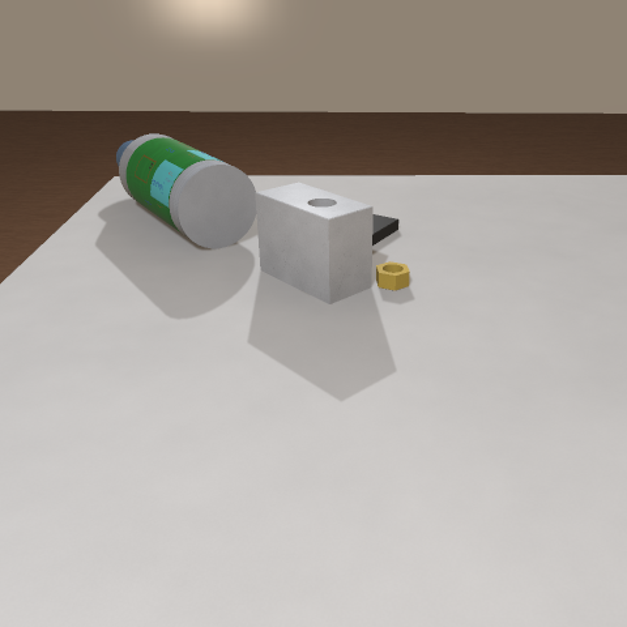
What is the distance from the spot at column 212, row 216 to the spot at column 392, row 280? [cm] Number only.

13.7

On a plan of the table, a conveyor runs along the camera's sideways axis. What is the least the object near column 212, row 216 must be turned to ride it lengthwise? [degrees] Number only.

57

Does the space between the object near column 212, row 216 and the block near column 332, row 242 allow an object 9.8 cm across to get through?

no

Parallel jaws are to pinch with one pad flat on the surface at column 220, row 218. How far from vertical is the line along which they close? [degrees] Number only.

90

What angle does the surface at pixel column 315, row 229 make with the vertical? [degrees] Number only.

0

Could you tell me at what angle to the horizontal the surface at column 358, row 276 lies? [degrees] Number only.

90

